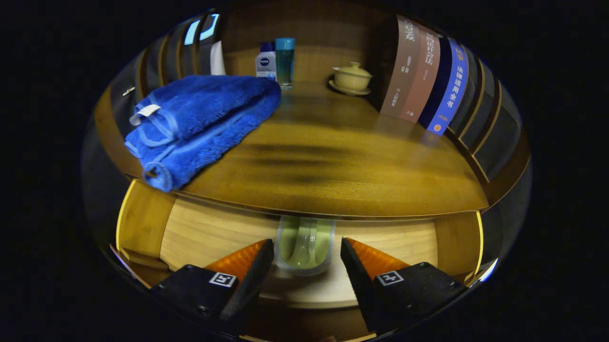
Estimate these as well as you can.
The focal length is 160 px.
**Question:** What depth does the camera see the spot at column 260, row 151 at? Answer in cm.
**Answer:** 14.2cm

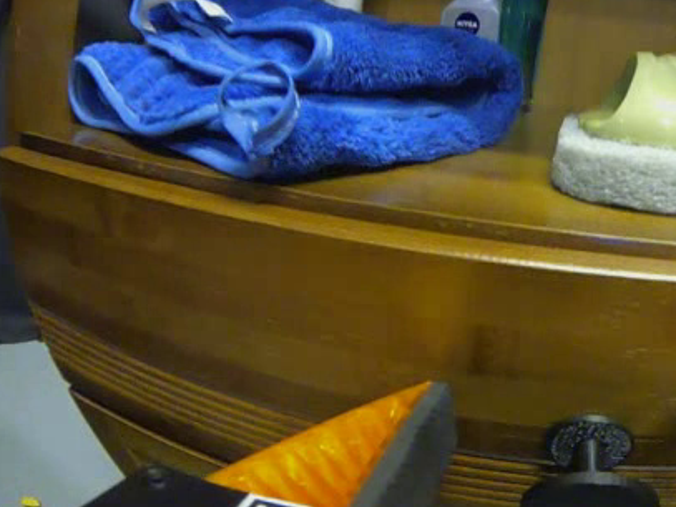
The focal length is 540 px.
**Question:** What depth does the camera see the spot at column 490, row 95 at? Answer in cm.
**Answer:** 25.5cm

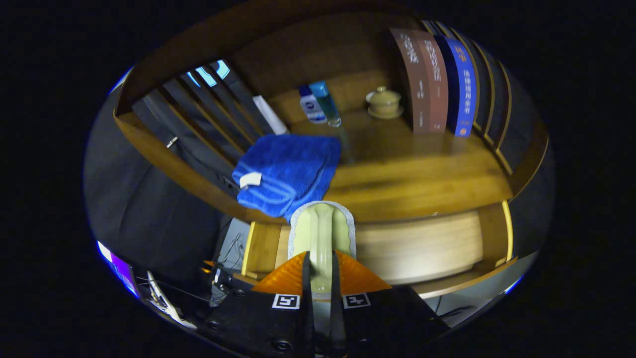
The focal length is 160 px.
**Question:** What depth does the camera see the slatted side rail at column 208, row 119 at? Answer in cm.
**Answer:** 24.4cm

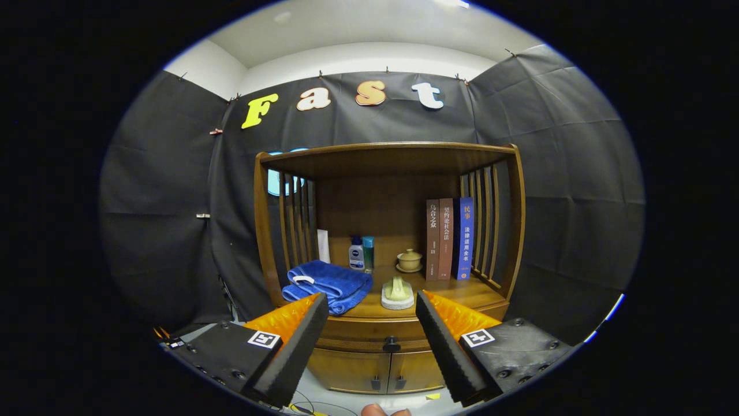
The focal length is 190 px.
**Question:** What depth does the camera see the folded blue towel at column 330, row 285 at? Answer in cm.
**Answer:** 39.1cm

